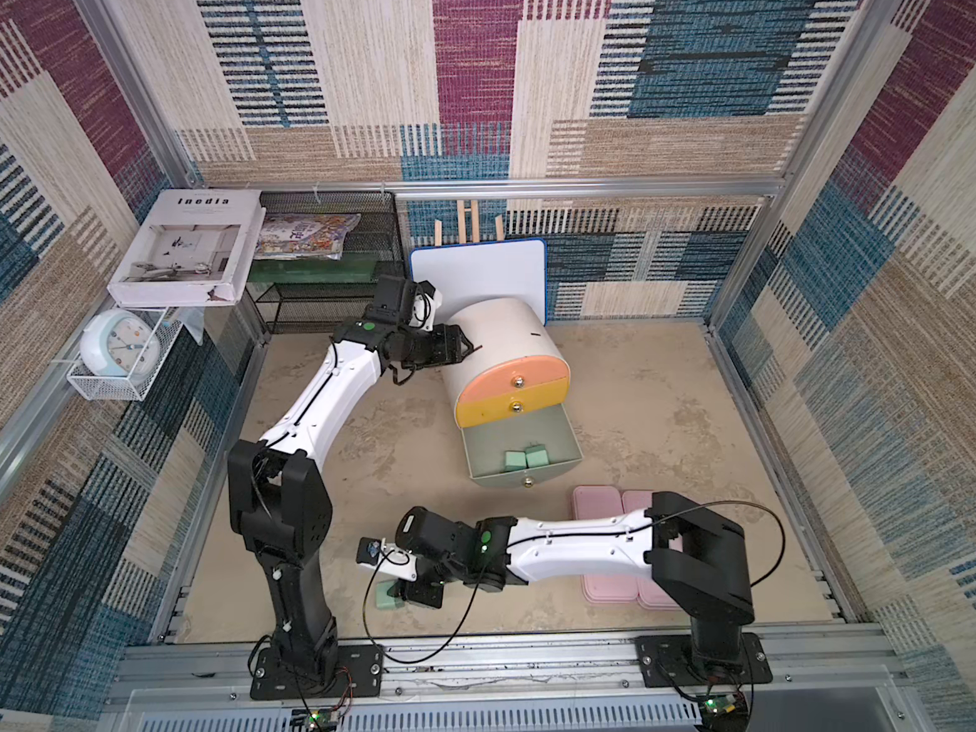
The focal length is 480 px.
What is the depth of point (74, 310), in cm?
69.1
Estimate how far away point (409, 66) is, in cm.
79.3
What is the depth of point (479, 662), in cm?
77.5
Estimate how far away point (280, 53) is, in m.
0.774
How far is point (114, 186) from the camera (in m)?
0.772
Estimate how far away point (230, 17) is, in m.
0.735
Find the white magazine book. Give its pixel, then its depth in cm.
(193, 247), 76.4 cm
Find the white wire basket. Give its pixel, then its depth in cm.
(123, 350), 66.6 cm
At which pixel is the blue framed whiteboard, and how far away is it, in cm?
(516, 270), 106.9 cm
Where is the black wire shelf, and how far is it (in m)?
(322, 260), 0.830 m
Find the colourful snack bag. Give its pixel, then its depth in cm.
(310, 235), 85.4 cm
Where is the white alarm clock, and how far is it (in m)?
(114, 342), 0.658 m
